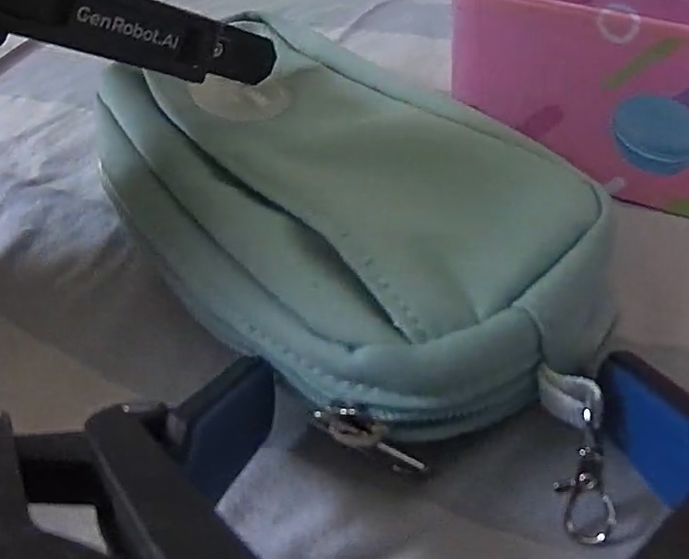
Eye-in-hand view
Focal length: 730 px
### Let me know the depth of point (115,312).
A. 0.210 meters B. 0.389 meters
A.

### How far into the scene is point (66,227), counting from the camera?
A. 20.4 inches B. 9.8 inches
B.

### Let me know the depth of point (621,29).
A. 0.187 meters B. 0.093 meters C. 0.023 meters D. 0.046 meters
A.

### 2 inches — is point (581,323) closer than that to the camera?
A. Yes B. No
B.

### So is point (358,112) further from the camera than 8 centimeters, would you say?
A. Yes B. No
A.

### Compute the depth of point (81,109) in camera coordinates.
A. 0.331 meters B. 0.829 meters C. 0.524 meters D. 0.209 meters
A.

